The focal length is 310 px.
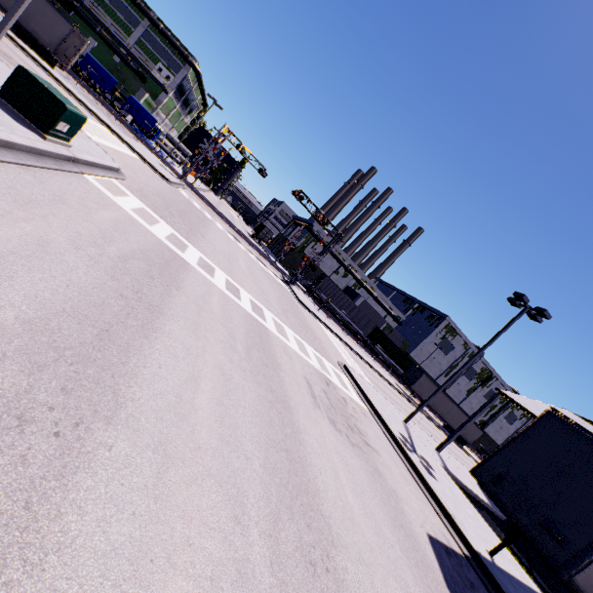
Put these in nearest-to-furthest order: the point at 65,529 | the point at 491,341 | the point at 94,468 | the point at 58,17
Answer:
1. the point at 65,529
2. the point at 94,468
3. the point at 491,341
4. the point at 58,17

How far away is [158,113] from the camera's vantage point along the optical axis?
5514 centimetres

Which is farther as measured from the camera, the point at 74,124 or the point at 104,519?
the point at 74,124

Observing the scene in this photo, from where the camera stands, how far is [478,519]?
12986mm

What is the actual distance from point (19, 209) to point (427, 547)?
10.9 metres

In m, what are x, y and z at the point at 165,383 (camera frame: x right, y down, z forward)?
(-1.94, 1.29, 4.57)

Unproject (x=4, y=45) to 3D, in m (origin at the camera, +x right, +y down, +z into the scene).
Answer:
(-16.20, -13.91, 17.03)

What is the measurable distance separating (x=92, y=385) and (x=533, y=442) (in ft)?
33.3

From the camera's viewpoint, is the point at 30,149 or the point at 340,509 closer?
the point at 340,509

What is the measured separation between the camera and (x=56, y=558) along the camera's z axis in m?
2.13

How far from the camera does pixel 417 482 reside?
11.1 m

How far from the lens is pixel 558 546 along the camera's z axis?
6662mm

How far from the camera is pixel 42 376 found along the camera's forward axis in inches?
123

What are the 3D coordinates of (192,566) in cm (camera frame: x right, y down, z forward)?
(-95, 245, 281)

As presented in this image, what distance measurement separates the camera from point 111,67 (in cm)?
4342

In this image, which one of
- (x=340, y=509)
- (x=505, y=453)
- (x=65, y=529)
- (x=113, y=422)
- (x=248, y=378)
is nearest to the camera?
(x=65, y=529)

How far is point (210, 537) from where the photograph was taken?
10.4ft

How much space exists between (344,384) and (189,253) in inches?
371

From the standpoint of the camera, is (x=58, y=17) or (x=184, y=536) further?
(x=58, y=17)

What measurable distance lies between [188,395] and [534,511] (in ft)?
27.3

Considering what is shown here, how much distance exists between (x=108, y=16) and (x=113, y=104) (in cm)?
1748

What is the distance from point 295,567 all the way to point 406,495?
265 inches

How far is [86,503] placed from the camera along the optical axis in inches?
99.7
